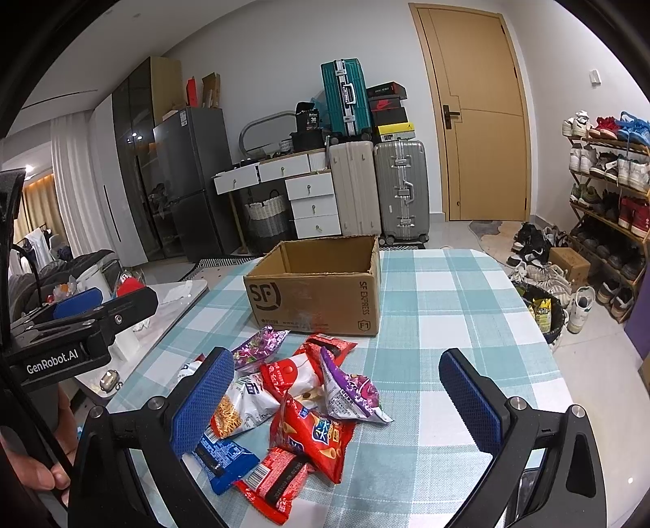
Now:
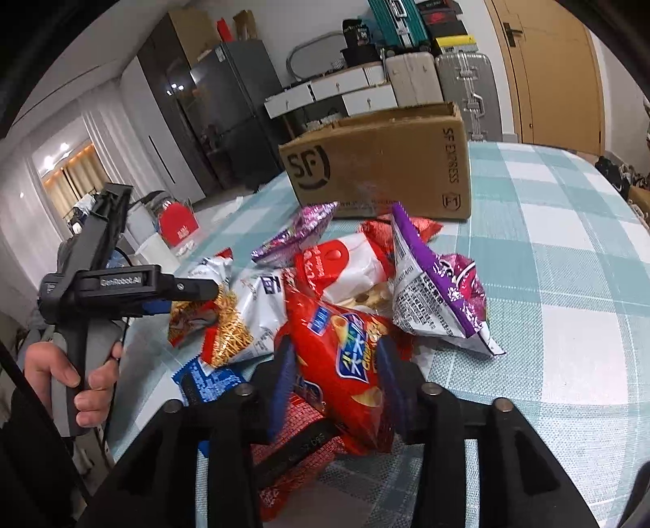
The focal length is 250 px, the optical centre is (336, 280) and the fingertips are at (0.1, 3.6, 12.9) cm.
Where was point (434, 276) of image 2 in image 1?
[347, 391]
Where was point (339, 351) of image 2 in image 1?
[314, 427]
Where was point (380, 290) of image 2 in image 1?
[317, 390]
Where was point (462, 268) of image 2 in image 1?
[361, 383]
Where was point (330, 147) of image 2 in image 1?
[282, 284]
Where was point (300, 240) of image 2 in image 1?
[265, 357]
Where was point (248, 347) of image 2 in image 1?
[240, 425]
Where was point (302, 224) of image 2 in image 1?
[265, 345]
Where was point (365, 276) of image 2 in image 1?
[308, 383]
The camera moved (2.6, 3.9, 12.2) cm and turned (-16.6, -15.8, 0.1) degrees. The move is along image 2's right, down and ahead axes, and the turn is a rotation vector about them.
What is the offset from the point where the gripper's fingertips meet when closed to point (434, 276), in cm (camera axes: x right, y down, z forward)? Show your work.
In image 1: (347, 391)
Lens distortion: too large to triangulate
Depth by eye ≈ 11.2 cm
Right of the camera ≈ 4.6 cm
Down from the camera ≈ -0.2 cm
From the fingertips = (right, down, depth) - fingertips = (4.6, -0.2, 11.2) - (0.1, 3.6, 12.9) = (4.5, -3.8, -1.7) cm
Would the fingertips close on that exact spot? no
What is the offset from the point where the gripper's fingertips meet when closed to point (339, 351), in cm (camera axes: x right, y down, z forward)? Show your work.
In image 1: (314, 427)
Lens distortion: too large to triangulate
Depth by eye ≈ 10.9 cm
Right of the camera = (x - centre x) * depth / focal length = (339 - 336) * 10.9 / 250 = 0.1 cm
Down from the camera = (y - centre y) * depth / focal length = (351 - 280) * 10.9 / 250 = 3.1 cm
From the fingertips = (right, down, depth) - fingertips = (0.1, 3.1, 10.9) - (0.1, 3.6, 12.9) = (0.0, -0.5, -2.0) cm
Would the fingertips close on that exact spot? yes
